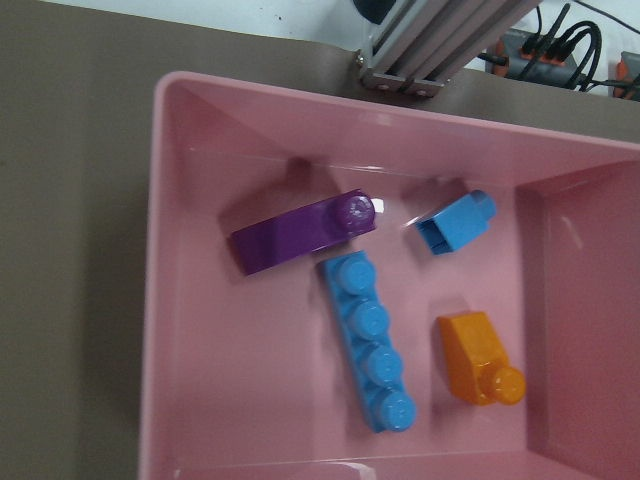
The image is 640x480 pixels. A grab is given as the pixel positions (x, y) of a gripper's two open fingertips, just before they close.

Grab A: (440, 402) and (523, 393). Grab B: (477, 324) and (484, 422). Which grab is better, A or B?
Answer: A

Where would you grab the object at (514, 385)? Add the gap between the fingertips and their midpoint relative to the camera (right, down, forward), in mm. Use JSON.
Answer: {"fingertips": [[443, 376], [514, 346]], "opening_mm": 63, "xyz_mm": [119, 88, 346]}

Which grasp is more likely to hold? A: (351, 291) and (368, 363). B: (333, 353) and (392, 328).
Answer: B

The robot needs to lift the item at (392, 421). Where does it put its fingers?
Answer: [[330, 350], [395, 327]]

